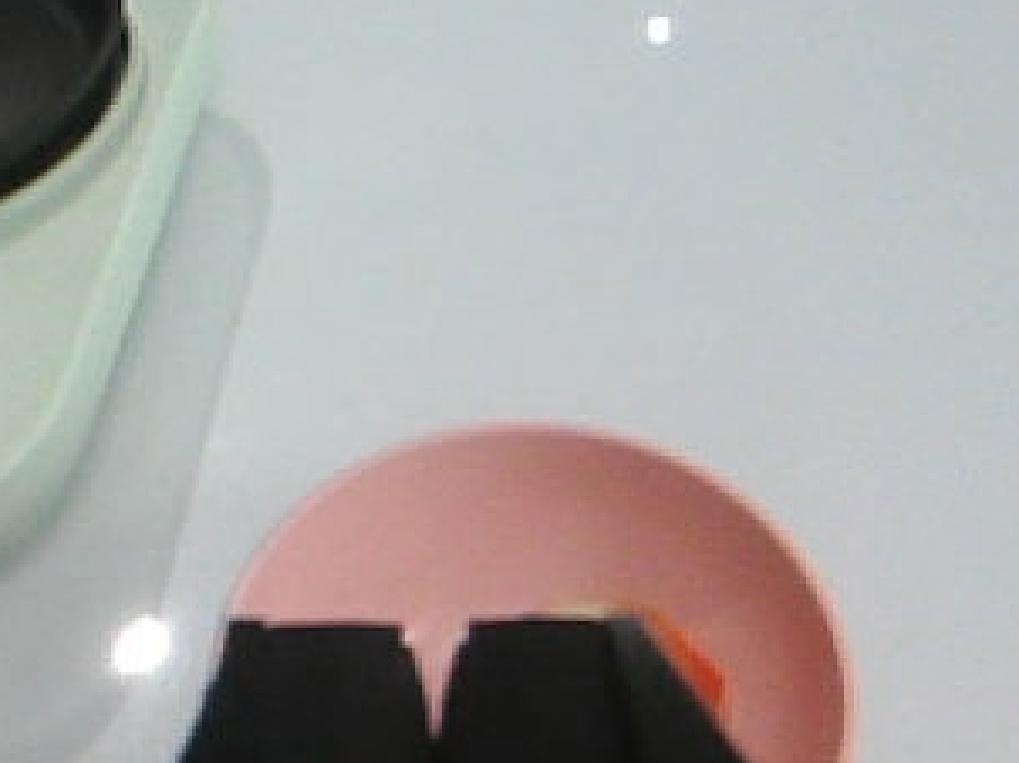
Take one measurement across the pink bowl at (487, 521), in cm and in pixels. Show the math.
True size ≈ 12.6 cm
Edges: (290, 513), (844, 663)
Size in pixels = √((844 - 290)² + (663 - 513)²) = 574 px
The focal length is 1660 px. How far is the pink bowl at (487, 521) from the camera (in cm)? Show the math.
Depth = focal length × true size / size in pixels = 1660 × 12.6 / 574 = 36.4 cm
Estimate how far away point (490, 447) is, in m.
0.397
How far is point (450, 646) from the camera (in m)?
0.406
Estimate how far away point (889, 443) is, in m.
0.465
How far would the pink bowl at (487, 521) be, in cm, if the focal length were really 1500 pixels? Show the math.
Depth = focal length × true size / size in pixels = 1500 × 12.6 / 574 = 32.9 cm
